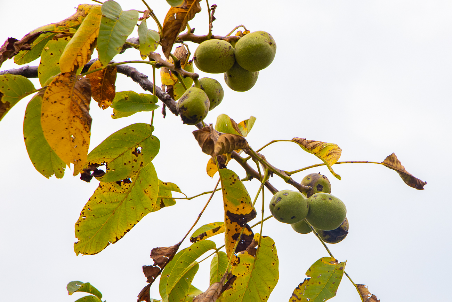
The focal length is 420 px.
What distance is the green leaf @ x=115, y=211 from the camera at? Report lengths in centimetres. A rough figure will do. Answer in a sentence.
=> The depth at the green leaf @ x=115, y=211 is 52cm.
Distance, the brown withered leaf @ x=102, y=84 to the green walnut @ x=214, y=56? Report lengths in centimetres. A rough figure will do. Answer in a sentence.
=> In the real scene, the brown withered leaf @ x=102, y=84 and the green walnut @ x=214, y=56 are separated by 13cm, point to point.
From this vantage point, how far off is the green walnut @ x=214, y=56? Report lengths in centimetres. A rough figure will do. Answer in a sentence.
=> Relative to the camera, the green walnut @ x=214, y=56 sits at a depth of 50cm.
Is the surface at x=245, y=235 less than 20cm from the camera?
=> no
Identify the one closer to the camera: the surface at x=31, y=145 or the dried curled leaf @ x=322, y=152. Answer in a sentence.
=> Measured from the camera, the closer of the surface at x=31, y=145 and the dried curled leaf @ x=322, y=152 is the surface at x=31, y=145.
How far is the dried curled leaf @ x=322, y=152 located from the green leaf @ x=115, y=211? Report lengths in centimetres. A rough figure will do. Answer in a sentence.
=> A string stretched from the dried curled leaf @ x=322, y=152 to the green leaf @ x=115, y=211 would measure 26cm.
